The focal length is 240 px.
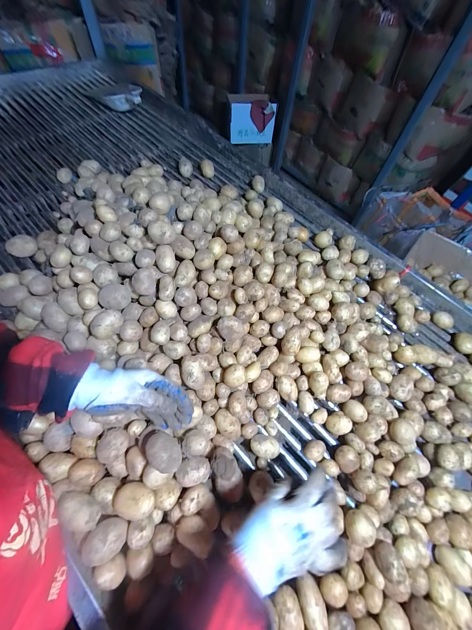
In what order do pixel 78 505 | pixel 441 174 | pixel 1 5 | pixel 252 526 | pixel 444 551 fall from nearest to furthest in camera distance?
1. pixel 252 526
2. pixel 78 505
3. pixel 444 551
4. pixel 1 5
5. pixel 441 174

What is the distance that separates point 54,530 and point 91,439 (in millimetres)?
122

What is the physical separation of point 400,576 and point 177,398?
1.427 feet

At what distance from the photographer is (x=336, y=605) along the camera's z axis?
0.360 metres

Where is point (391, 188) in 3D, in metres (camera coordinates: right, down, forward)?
(0.718, -0.581, 1.092)

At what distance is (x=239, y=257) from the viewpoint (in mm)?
591

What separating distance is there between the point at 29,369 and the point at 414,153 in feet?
6.431

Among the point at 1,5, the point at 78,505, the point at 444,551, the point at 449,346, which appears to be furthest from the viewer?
the point at 1,5

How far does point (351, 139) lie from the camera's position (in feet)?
5.258

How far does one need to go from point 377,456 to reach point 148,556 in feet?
1.494

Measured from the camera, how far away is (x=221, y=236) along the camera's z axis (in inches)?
22.42

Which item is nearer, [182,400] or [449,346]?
[182,400]

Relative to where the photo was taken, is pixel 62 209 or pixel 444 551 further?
pixel 62 209

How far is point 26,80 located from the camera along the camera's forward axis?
39.90 inches

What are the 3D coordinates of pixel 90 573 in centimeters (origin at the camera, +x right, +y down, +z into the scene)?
(-21.3, 37.9, 34.7)

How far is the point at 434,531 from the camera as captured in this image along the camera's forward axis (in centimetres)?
42.9

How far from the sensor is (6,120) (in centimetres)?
93.1

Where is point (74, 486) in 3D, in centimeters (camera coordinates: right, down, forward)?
(-26.5, 28.1, 38.8)

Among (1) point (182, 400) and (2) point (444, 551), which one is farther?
(2) point (444, 551)

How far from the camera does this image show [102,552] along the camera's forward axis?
338 millimetres

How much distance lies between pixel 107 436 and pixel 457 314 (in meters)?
0.893

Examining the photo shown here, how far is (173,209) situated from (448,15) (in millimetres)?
1547

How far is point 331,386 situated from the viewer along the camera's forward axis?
21.15 inches
